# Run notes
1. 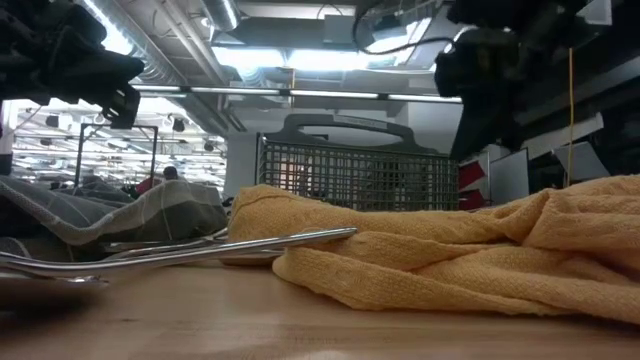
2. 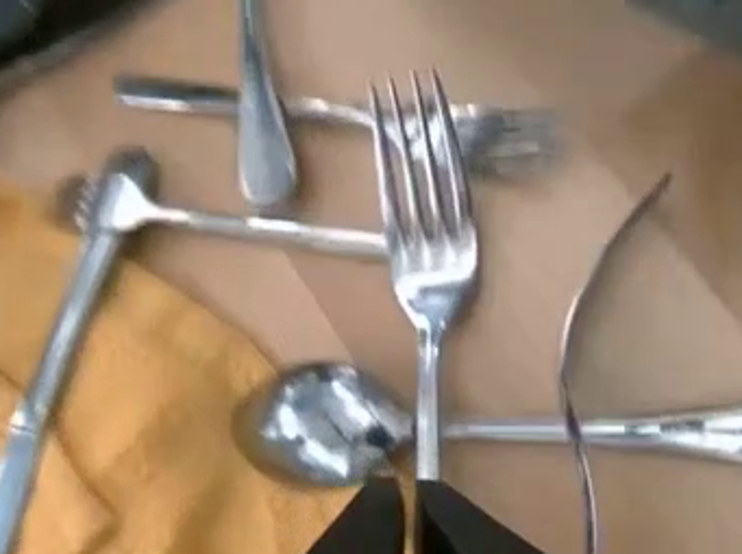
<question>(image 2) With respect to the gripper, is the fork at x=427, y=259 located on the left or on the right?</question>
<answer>Right, that's it.</answer>
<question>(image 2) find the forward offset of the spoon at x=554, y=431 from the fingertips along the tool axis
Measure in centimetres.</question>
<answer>I'd say 8.5 cm.</answer>
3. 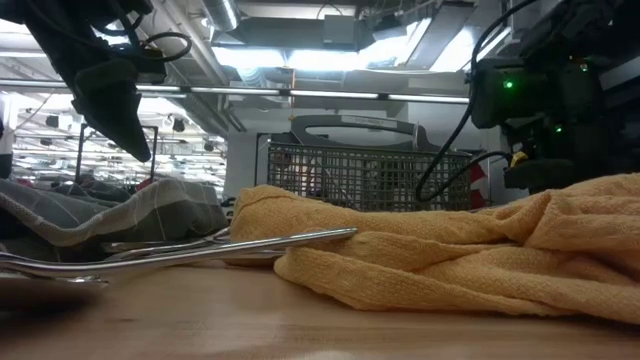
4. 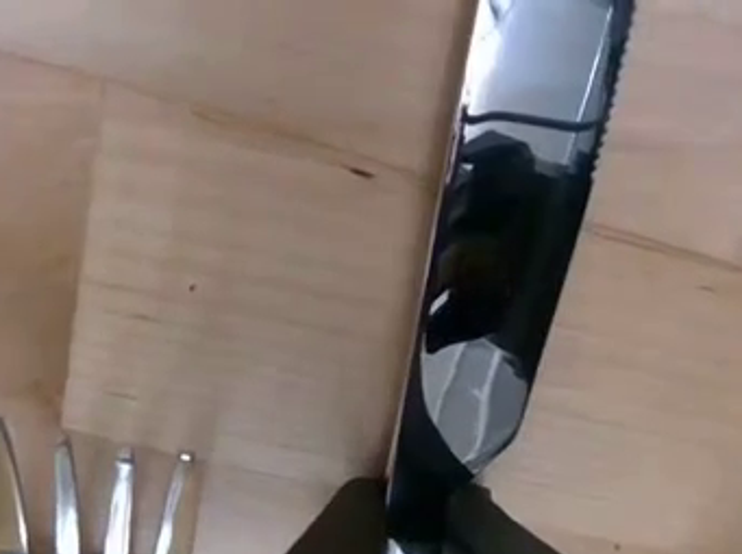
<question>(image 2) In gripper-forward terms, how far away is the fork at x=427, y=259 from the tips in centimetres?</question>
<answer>11.8 cm or so.</answer>
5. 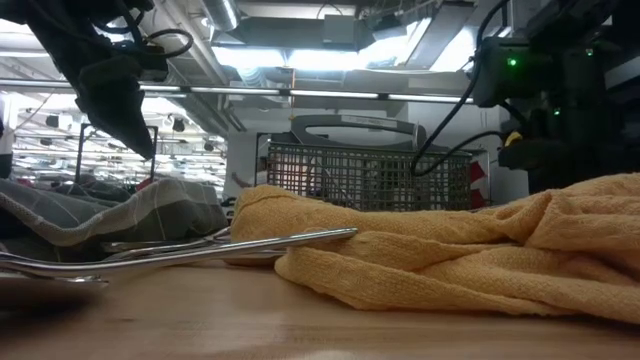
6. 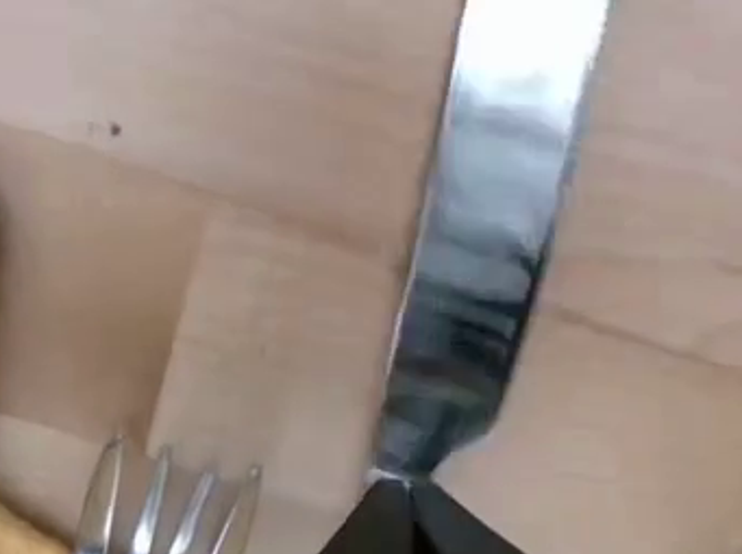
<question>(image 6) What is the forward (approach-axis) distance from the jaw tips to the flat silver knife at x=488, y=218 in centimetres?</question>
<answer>I'd say 1.8 cm.</answer>
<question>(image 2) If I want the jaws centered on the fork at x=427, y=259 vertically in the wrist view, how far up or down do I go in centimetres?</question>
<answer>Should be 1.6 cm up.</answer>
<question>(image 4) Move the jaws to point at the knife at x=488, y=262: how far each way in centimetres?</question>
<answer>0.7 cm right and 4.0 cm up should do it.</answer>
